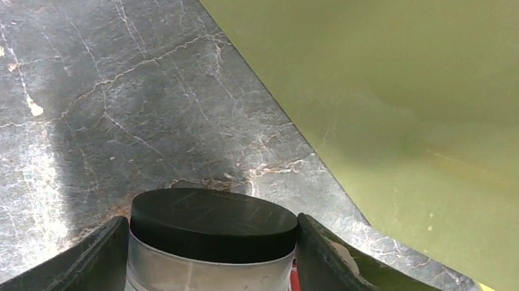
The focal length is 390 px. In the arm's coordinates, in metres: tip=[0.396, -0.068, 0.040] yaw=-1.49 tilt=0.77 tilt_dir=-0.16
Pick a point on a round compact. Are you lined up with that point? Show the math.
Round compact: pixel (211, 242)
Going straight down, the gripper lands at: (211, 224)
Error right in the picture ≈ -0.007 m
Error up in the picture ≈ 0.003 m
Picture right, in the arm's axes = (cos(yaw), sin(yaw)) = (cos(-1.49), sin(-1.49)) = (0.081, -0.997)
Picture up, in the arm's axes = (-sin(yaw), cos(yaw)) = (0.997, 0.081)
Move = error right × picture right + error up × picture up = -0.007 × (0.081, -0.997) + 0.003 × (0.997, 0.081) = (0.002, 0.007) m
Goal = tip + move = (0.396, -0.068) + (0.002, 0.007) = (0.398, -0.061) m
Distance to move = √(0.002² + 0.007²) = 0.007 m
Lined up (within 0.02 m)? 0.007 < 0.02, so yes
